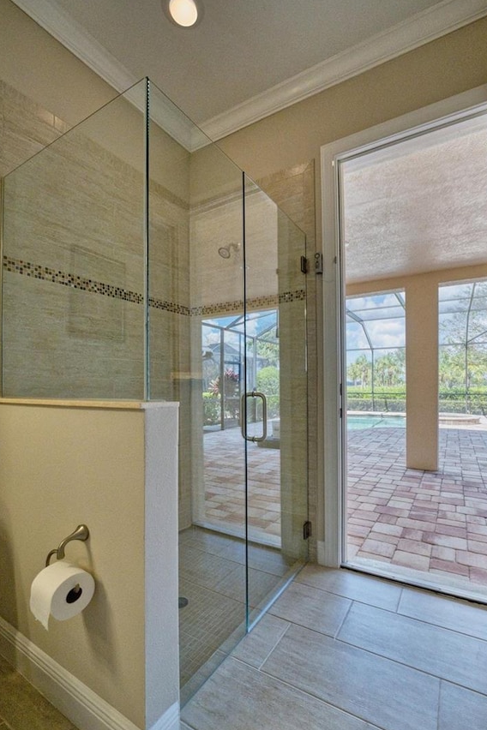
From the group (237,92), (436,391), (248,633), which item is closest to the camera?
(248,633)

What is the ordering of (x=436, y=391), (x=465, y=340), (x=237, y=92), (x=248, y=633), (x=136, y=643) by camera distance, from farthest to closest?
(x=465, y=340), (x=436, y=391), (x=237, y=92), (x=248, y=633), (x=136, y=643)

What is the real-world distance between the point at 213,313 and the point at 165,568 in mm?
1584

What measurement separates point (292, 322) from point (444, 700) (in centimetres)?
175

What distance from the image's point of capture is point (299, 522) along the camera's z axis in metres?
1.96

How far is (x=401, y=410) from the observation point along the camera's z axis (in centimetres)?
892

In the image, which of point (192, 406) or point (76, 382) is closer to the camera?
point (76, 382)

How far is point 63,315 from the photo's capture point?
1.68 meters

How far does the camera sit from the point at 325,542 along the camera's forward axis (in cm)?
189

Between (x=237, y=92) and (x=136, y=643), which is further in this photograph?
(x=237, y=92)

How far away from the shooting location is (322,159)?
6.53 ft

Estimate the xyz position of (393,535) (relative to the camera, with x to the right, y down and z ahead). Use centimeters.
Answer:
(109, 125, 234)

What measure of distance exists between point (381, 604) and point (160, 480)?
4.60 ft

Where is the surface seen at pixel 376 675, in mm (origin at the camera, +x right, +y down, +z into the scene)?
(495, 1154, 1167)

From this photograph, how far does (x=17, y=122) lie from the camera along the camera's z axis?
1597mm

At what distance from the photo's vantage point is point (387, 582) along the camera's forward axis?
5.69 feet

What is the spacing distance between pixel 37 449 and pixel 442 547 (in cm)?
249

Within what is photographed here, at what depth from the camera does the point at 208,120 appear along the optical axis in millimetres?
2377

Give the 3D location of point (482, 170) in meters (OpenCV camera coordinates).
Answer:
(2.00, -1.61, 2.77)

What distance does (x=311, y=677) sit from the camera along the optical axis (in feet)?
3.81

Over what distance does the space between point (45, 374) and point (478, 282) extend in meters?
5.38

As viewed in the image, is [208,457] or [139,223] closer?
[139,223]

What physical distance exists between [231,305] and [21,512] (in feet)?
4.81
